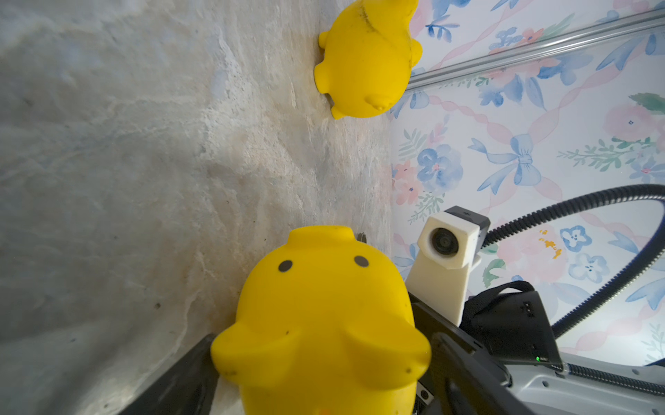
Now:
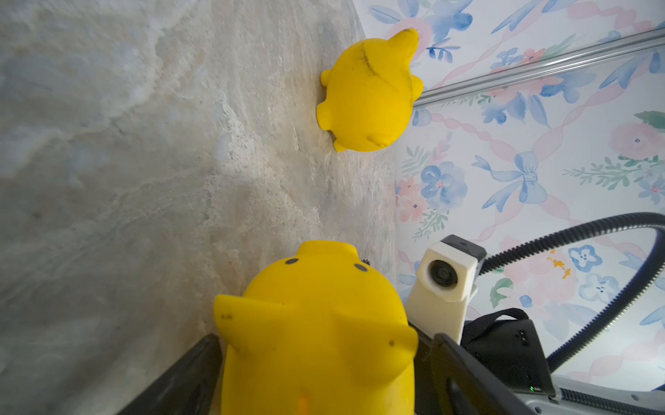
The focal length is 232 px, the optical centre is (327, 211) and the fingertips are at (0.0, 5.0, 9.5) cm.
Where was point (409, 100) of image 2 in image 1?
[408, 61]
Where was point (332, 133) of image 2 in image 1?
[329, 97]
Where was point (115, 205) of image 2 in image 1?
[110, 113]
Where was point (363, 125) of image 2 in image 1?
[362, 85]
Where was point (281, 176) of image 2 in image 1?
[278, 129]
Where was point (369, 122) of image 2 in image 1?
[367, 82]
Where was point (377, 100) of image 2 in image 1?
[375, 57]
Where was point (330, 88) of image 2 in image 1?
[328, 50]
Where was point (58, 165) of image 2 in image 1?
[49, 56]
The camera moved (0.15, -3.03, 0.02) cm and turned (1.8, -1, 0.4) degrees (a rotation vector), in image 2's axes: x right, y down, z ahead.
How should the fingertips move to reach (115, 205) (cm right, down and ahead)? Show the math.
Match in image 1: (110, 113)
Lens distortion: small
Without the rotation = (110, 113) rotated by (-1.8, 1, -0.4) degrees = (119, 124)
Shift in y = 124 - 205 = -81 px
Pixels from centre = 124 - 211 = -87 px
Depth = (focal length · move down - pixels from centre · move ahead) / shift = (232 · (-3.03) - (-87) · 0.02) / (-81) = (-702.96 - (-1.74)) / (-81) = -701.22 / (-81) = 8.7 cm
Right of the camera = (x - centre x) · depth / focal length = (115 - 327) · 8.7 / 232 = -7.9 cm
Down from the camera = (y - centre y) · depth / focal length = (205 - 211) · 8.7 / 232 = -0.2 cm
Offset = (right, down, depth) - fingertips = (-7.9, -0.2, 8.7) - (0.0, 5.0, 9.5) = (-7.9, -5.2, -0.8) cm
Between the fingers? no
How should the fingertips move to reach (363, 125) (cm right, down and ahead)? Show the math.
Match in image 1: (362, 85)
Lens distortion: small, but non-square pixels can throw off triangulation
Depth by eye ≈ 24.6 cm
Right of the camera ≈ 3.8 cm
Down from the camera ≈ -8.6 cm
Offset = (right, down, depth) - fingertips = (3.8, -8.6, 24.6) - (0.0, 5.0, 9.5) = (3.8, -13.6, 15.1) cm
Between the fingers? no
